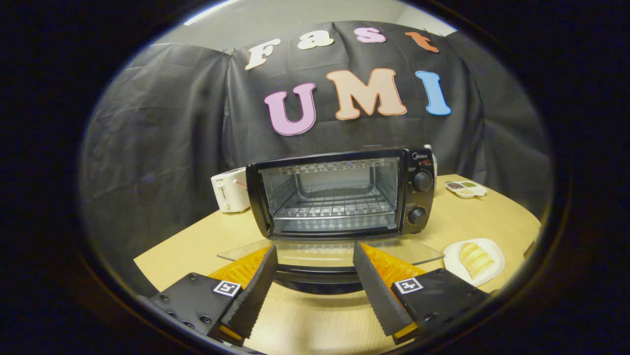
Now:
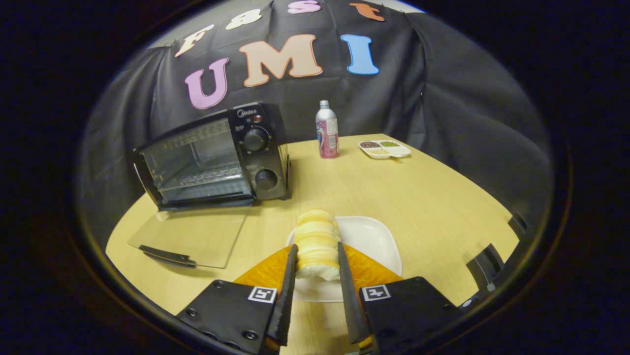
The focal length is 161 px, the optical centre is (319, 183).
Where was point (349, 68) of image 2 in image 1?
[428, 108]
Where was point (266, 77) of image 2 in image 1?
[357, 111]
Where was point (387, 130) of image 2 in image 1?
[459, 170]
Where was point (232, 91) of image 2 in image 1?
[320, 121]
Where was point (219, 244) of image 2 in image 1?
hidden
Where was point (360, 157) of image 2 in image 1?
[450, 196]
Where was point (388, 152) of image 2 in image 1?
[472, 192]
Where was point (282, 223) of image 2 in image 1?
[427, 254]
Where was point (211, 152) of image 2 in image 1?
[320, 182]
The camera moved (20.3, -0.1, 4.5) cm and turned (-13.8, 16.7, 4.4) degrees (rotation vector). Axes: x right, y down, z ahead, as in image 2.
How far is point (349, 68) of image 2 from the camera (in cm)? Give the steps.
In image 1: (428, 108)
Lens distortion: too large to triangulate
Estimated depth ≈ 55.5 cm
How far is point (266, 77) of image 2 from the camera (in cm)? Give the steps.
In image 1: (357, 111)
Lens distortion: too large to triangulate
Estimated depth ≈ 55.7 cm
